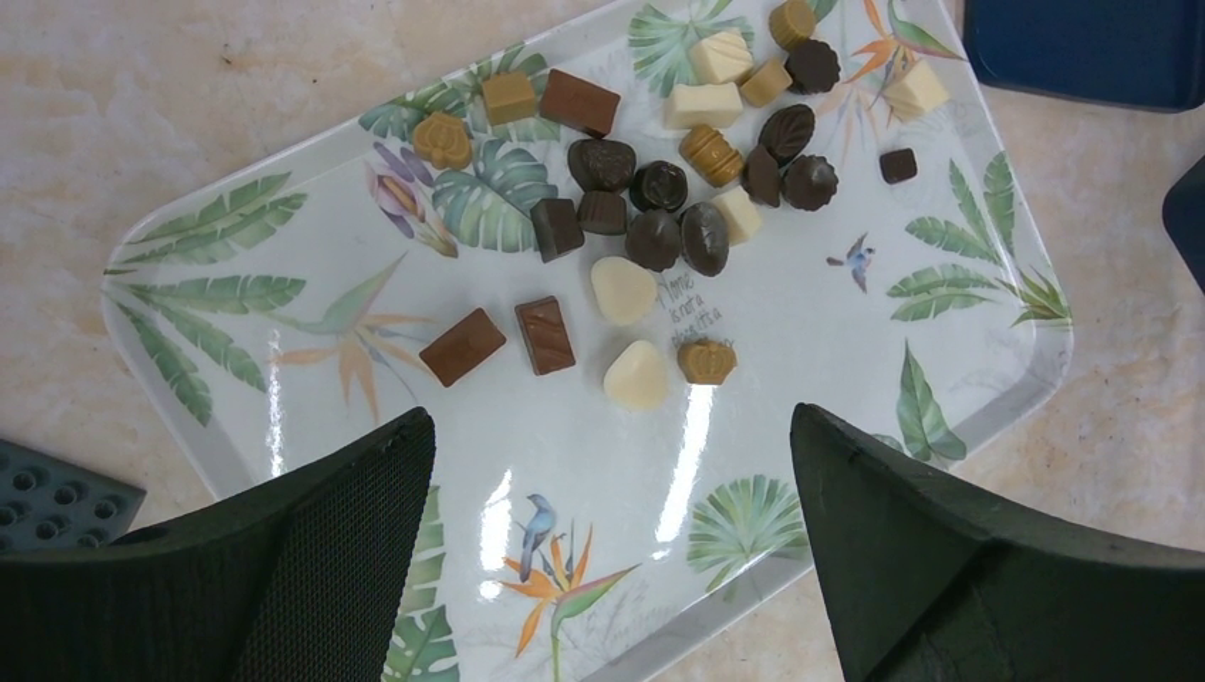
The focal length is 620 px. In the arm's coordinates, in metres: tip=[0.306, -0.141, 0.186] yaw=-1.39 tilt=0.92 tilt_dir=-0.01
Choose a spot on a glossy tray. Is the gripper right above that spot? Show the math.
Glossy tray: at (868, 370)
Spot straight below the gripper: (533, 386)
Error right in the image ≈ 0.192 m
Error up in the image ≈ 0.008 m
Image right, in the arm's axes = (cos(yaw), sin(yaw)) = (cos(-1.39), sin(-1.39)) = (0.180, -0.984)
Image up, in the arm's axes = (-sin(yaw), cos(yaw)) = (0.984, 0.180)
Move = error right × image right + error up × image up = 0.192 × (0.180, -0.984) + 0.008 × (0.984, 0.180) = (0.042, -0.187) m
Target = tip + move = (0.306, -0.141) + (0.042, -0.187) = (0.348, -0.328) m
Length of the move = √(0.042² + (-0.187)²) = 0.192 m
Lined up (within 0.02 m)? 0.192 ≥ 0.02, so no
